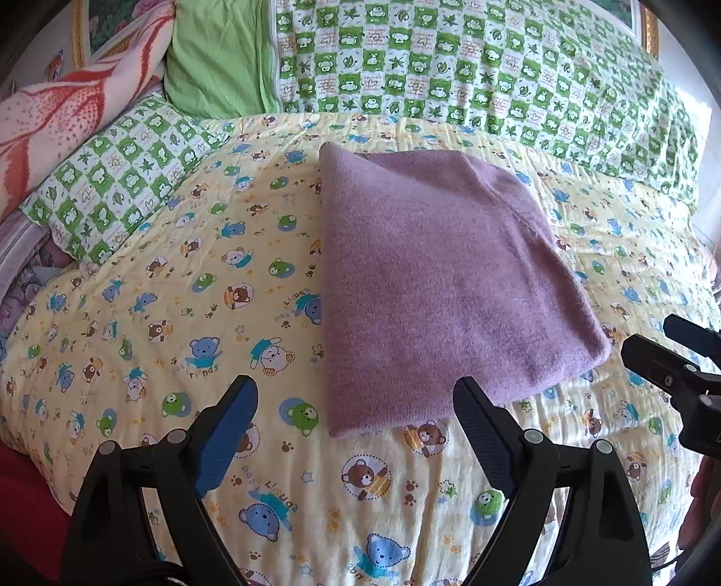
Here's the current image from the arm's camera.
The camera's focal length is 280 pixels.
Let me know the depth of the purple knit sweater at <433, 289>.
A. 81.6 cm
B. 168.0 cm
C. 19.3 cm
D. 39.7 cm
C
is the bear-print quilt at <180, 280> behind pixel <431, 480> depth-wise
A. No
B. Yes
B
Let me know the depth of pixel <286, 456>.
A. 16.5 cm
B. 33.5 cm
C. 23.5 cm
A
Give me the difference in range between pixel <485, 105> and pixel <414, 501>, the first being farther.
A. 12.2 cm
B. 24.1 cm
B
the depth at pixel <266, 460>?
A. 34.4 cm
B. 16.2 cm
B
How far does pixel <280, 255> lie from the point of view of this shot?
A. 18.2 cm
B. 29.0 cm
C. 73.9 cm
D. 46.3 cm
B
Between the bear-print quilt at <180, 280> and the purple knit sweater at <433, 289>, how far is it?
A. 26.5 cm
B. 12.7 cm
A
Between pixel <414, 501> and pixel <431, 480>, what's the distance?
1.9 cm.
